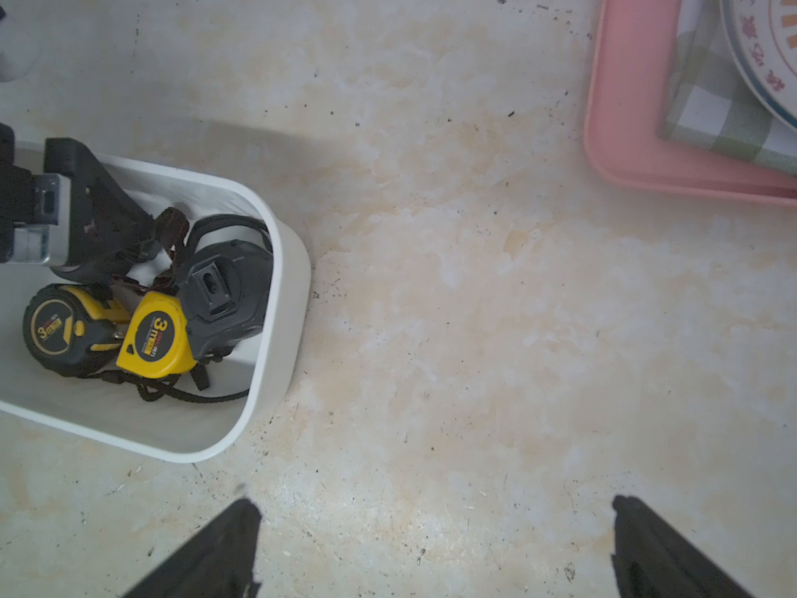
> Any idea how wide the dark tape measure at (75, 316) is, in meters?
0.069 m
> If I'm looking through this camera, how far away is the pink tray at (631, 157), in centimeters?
25.5 cm
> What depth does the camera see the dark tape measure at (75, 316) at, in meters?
0.263 m
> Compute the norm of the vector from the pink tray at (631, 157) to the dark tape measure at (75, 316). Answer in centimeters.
41.1 cm
